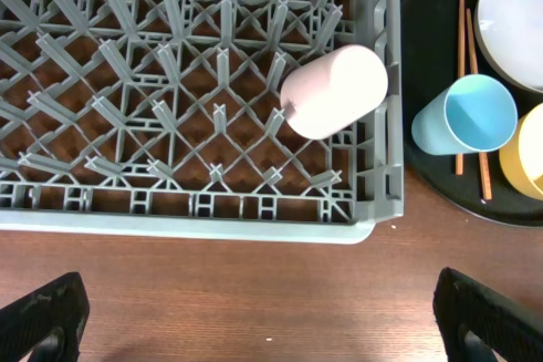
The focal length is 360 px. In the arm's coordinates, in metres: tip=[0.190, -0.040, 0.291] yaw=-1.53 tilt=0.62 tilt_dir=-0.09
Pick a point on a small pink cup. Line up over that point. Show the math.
Small pink cup: at (335, 91)
Where the gripper would land: (237, 239)
Gap right in the picture ≈ 0.075 m
Gap up in the picture ≈ 0.123 m
Picture right, in the arm's axes = (cos(yaw), sin(yaw)) = (cos(-1.53), sin(-1.53)) = (0.041, -0.999)
Picture up, in the arm's axes = (-sin(yaw), cos(yaw)) = (0.999, 0.041)
Move = gap right · picture right + gap up · picture up = 0.075 · (0.041, -0.999) + 0.123 · (0.999, 0.041) = (0.126, -0.070) m
Goal = tip + move = (0.190, -0.040) + (0.126, -0.070) = (0.316, -0.110) m
Length of the move = √(0.126² + (-0.070)²) = 0.144 m
Already lined up (within 0.02 m)? 0.144 ≥ 0.02, so no
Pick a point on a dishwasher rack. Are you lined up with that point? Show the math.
Dishwasher rack: at (132, 96)
Where the gripper would land: (237, 239)
Gap right in the picture ≈ -0.117 m
Gap up in the picture ≈ 0.151 m
Picture right, in the arm's axes = (cos(yaw), sin(yaw)) = (cos(-1.53), sin(-1.53)) = (0.041, -0.999)
Picture up, in the arm's axes = (-sin(yaw), cos(yaw)) = (0.999, 0.041)
Move = gap right · picture right + gap up · picture up = -0.117 · (0.041, -0.999) + 0.151 · (0.999, 0.041) = (0.146, 0.123) m
Goal = tip + move = (0.190, -0.040) + (0.146, 0.123) = (0.336, 0.083) m
Length of the move = √(0.146² + 0.123²) = 0.191 m
Lined up (within 0.02 m)? 0.191 ≥ 0.02, so no
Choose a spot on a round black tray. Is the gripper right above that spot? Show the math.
Round black tray: at (428, 41)
Where the gripper would land: (237, 239)
Gap right in the picture ≈ 0.232 m
Gap up in the picture ≈ 0.240 m
Picture right, in the arm's axes = (cos(yaw), sin(yaw)) = (cos(-1.53), sin(-1.53)) = (0.041, -0.999)
Picture up, in the arm's axes = (-sin(yaw), cos(yaw)) = (0.999, 0.041)
Move = gap right · picture right + gap up · picture up = 0.232 · (0.041, -0.999) + 0.240 · (0.999, 0.041) = (0.249, -0.222) m
Goal = tip + move = (0.190, -0.040) + (0.249, -0.222) = (0.439, -0.262) m
Length of the move = √(0.249² + (-0.222)²) = 0.334 m
Lined up (within 0.02 m)? 0.334 ≥ 0.02, so no
